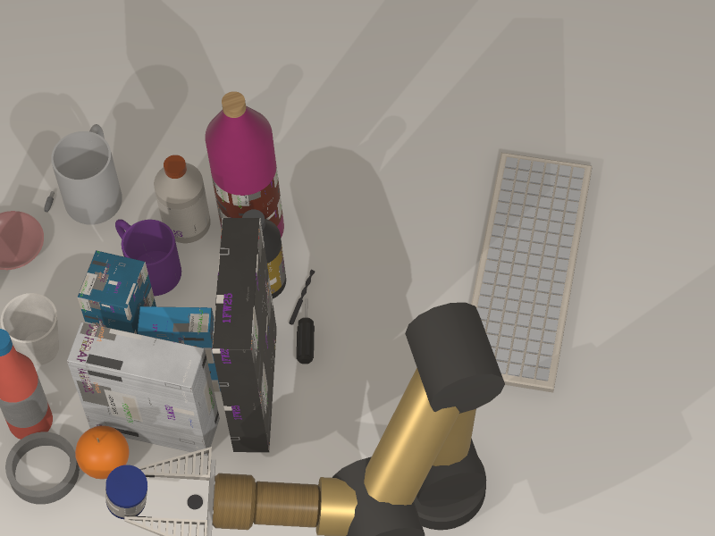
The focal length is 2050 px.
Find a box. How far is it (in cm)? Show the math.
Location: (145, 387)
Edges: (70, 373), (216, 404)
Span in pixels = √((216 − 70)² + (404 − 373)²) = 149 px
Real span ≈ 19.8 cm
Depth = focal length × real span ÷ span in pixels = 2050 × 19.8 ÷ 149 = 272.4 cm
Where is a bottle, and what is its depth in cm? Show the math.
Location: (182, 199)
Edges: (158, 204), (205, 194)
Span in pixels = √((205 − 158)² + (204 − 194)²) = 48 px
Real span ≈ 6.4 cm
Depth = focal length × real span ÷ span in pixels = 2050 × 6.4 ÷ 48 = 273.3 cm
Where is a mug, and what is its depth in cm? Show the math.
Location: (87, 176)
Edges: (73, 132), (101, 222)
Span in pixels = √((101 − 73)² + (222 − 132)²) = 94 px
Real span ≈ 13.4 cm
Depth = focal length × real span ÷ span in pixels = 2050 × 13.4 ÷ 94 = 292.2 cm
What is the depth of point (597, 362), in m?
2.75
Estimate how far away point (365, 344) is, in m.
2.78
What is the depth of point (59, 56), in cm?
303.7
